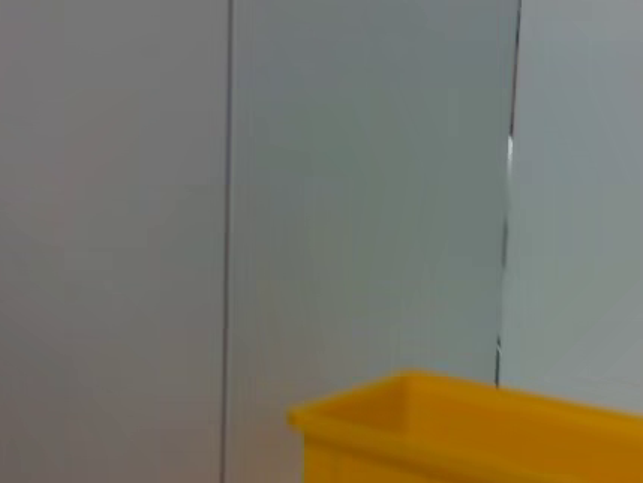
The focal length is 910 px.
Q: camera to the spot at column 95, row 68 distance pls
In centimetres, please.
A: 47.9
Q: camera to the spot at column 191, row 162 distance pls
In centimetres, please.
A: 54.2
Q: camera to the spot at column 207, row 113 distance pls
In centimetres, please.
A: 55.1
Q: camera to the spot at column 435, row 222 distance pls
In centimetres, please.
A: 79.1
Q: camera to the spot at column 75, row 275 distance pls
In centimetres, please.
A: 48.1
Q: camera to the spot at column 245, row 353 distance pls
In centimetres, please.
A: 59.6
